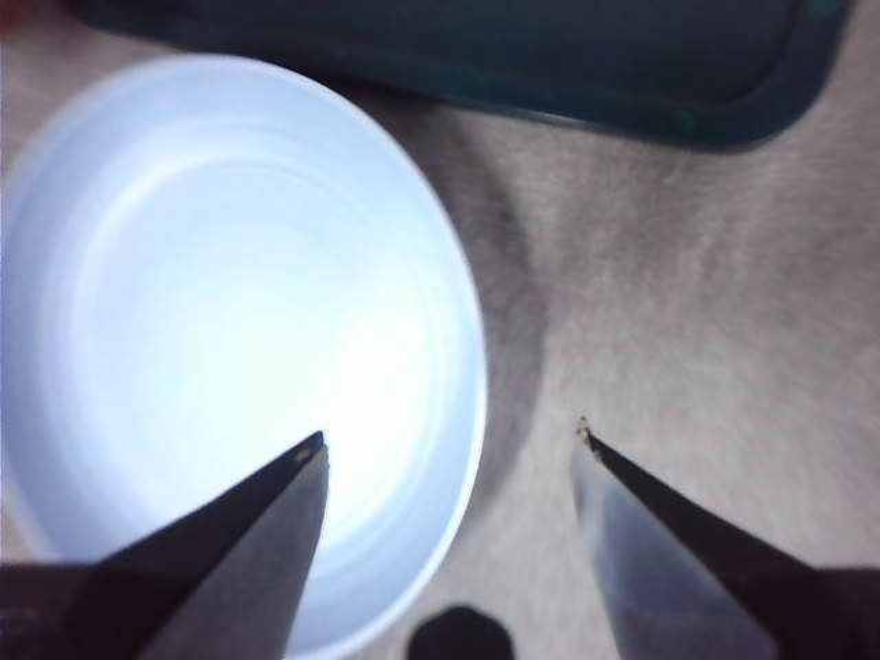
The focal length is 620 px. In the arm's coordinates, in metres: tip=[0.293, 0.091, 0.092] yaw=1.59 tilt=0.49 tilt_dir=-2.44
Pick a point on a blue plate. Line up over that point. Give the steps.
Blue plate: at (206, 330)
Where the gripper would land: (527, 423)
Offset right in the image ≈ -0.117 m
Offset up in the image ≈ 0.027 m
Image right, in the arm's axes = (cos(yaw), sin(yaw)) = (cos(1.59), sin(1.59)) = (-0.019, 1.000)
Image up, in the arm's axes = (-sin(yaw), cos(yaw)) = (-1.000, -0.019)
Move = offset right × image right + offset up × image up = -0.117 × (-0.019, 1.000) + 0.027 × (-1.000, -0.019) = (-0.025, -0.118) m
Goal = tip + move = (0.293, 0.091) + (-0.025, -0.118) = (0.268, -0.027) m
Distance to move = √((-0.025)² + (-0.118)²) = 0.121 m
Lined up already (within 0.02 m)? 0.121 ≥ 0.02, so no
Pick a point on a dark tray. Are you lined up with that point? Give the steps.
Dark tray: at (550, 54)
Where the gripper would land: (527, 423)
Offset right in the image ≈ 0.007 m
Offset up in the image ≈ 0.109 m
Image right, in the arm's axes = (cos(yaw), sin(yaw)) = (cos(1.59), sin(1.59)) = (-0.019, 1.000)
Image up, in the arm's axes = (-sin(yaw), cos(yaw)) = (-1.000, -0.019)
Move = offset right × image right + offset up × image up = 0.007 × (-0.019, 1.000) + 0.109 × (-1.000, -0.019) = (-0.109, 0.005) m
Goal = tip + move = (0.293, 0.091) + (-0.109, 0.005) = (0.184, 0.096) m
Distance to move = √((-0.109)² + 0.005²) = 0.109 m
Lined up (within 0.02 m)? 0.109 ≥ 0.02, so no
